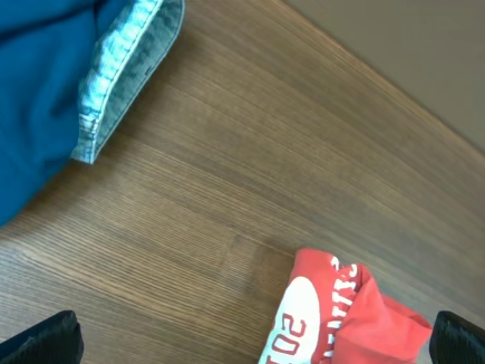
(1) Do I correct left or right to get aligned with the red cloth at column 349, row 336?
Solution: My answer: right.
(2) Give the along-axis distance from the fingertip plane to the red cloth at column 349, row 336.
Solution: 0.164 metres ahead.
